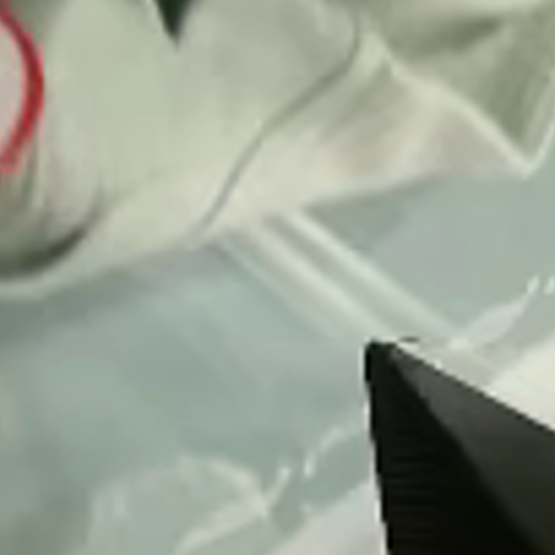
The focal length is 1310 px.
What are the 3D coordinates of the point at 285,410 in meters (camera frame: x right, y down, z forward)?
(0.001, 0.026, 0.265)

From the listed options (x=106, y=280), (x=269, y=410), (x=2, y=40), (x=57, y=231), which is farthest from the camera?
(x=269, y=410)

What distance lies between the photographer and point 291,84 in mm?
157

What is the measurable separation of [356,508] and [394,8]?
151 mm

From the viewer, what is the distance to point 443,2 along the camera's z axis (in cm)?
18.5

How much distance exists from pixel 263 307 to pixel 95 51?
0.398 ft

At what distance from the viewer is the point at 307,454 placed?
277mm

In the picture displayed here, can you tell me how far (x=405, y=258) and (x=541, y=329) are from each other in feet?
0.202

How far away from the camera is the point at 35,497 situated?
0.230 metres

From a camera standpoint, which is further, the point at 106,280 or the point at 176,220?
the point at 106,280

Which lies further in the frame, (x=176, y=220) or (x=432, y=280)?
(x=432, y=280)

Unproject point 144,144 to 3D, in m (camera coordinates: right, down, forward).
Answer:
(-0.014, -0.014, 0.141)

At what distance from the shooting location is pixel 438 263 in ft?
0.891

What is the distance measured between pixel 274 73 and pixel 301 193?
0.027 metres

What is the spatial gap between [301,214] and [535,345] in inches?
3.90

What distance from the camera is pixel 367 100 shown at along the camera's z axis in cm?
16.7

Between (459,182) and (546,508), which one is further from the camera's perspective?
(459,182)

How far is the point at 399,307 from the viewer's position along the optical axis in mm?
271

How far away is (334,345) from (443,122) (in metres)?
0.087

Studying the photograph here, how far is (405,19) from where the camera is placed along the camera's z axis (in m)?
0.181

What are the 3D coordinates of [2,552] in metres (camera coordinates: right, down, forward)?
(-0.049, 0.049, 0.232)

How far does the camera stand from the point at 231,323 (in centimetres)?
24.0

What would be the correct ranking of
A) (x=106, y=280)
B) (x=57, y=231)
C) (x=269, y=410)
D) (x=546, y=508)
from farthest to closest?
(x=269, y=410) > (x=106, y=280) > (x=57, y=231) > (x=546, y=508)
